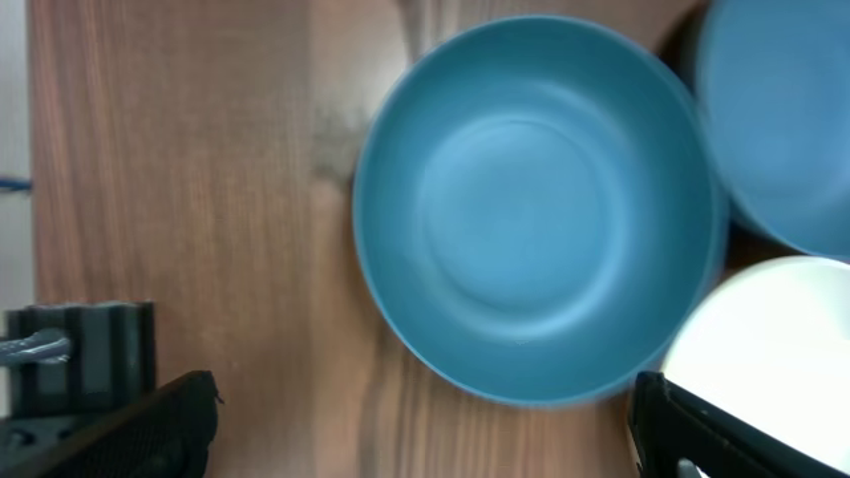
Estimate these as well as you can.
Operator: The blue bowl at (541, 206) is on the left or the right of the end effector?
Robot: right
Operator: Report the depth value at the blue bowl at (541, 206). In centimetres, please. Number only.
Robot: 26.9
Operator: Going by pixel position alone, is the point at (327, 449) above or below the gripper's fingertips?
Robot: below
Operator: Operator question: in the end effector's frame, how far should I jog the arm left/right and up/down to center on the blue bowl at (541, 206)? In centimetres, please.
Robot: 7.2 to the right; 2.7 down
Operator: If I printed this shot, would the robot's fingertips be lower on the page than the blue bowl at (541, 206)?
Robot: yes
